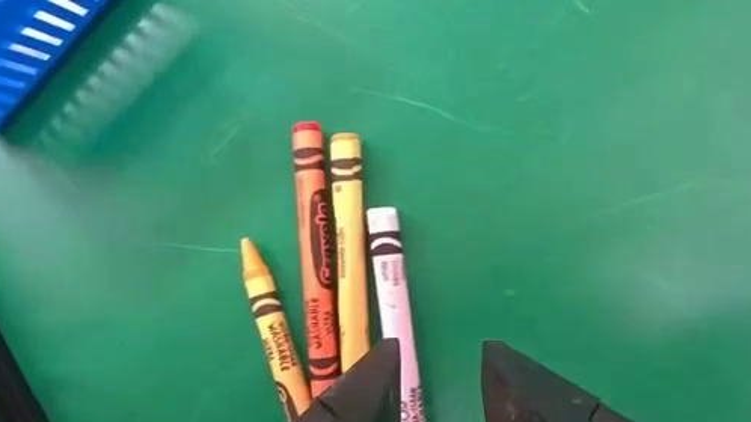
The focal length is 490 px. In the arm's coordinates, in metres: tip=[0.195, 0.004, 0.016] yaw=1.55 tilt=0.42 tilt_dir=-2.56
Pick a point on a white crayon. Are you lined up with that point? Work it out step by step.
White crayon: at (382, 216)
Spot straight below the gripper: (460, 341)
Offset right in the picture ≈ -0.021 m
Offset up in the picture ≈ 0.036 m
Picture right, in the arm's axes = (cos(yaw), sin(yaw)) = (cos(1.55), sin(1.55)) = (0.021, 1.000)
Picture up, in the arm's axes = (-sin(yaw), cos(yaw)) = (-1.000, 0.021)
Move = offset right × picture right + offset up × picture up = -0.021 × (0.021, 1.000) + 0.036 × (-1.000, 0.021) = (-0.036, -0.020) m
Target = tip + move = (0.195, 0.004) + (-0.036, -0.020) = (0.159, -0.016) m
Length of the move = √((-0.036)² + (-0.020)²) = 0.041 m
Lined up (within 0.02 m)? 0.041 ≥ 0.02, so no
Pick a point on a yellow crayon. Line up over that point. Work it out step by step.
Yellow crayon: at (258, 279)
Spot straight below the gripper: (460, 341)
Offset right in the picture ≈ -0.060 m
Offset up in the picture ≈ 0.018 m
Picture right, in the arm's axes = (cos(yaw), sin(yaw)) = (cos(1.55), sin(1.55)) = (0.021, 1.000)
Picture up, in the arm's axes = (-sin(yaw), cos(yaw)) = (-1.000, 0.021)
Move = offset right × picture right + offset up × picture up = -0.060 × (0.021, 1.000) + 0.018 × (-1.000, 0.021) = (-0.019, -0.060) m
Target = tip + move = (0.195, 0.004) + (-0.019, -0.060) = (0.176, -0.056) m
Length of the move = √((-0.019)² + (-0.060)²) = 0.063 m
Already lined up (within 0.02 m)? 0.063 ≥ 0.02, so no
